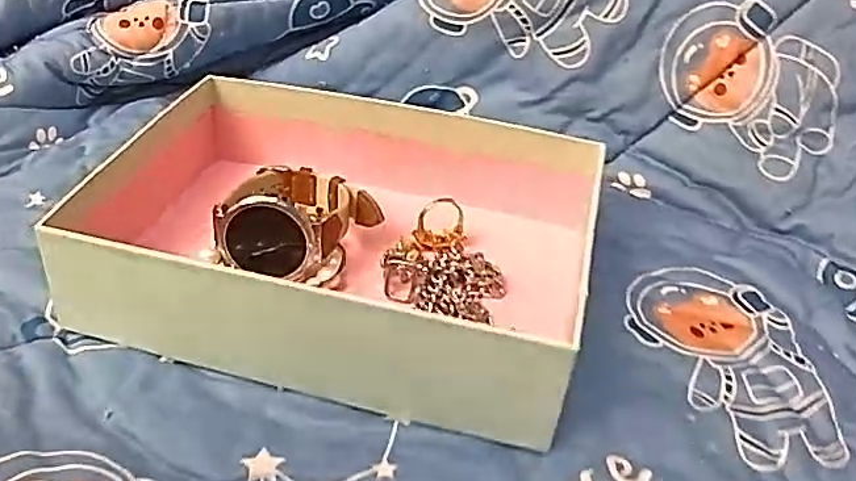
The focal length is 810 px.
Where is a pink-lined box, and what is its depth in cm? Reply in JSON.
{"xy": [350, 352], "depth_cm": 27.0}
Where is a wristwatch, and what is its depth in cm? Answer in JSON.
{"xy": [284, 222], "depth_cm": 32.2}
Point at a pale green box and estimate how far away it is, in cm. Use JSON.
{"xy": [488, 381], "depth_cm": 26.1}
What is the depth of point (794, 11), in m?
0.37
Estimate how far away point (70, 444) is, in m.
0.26
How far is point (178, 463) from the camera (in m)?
0.26
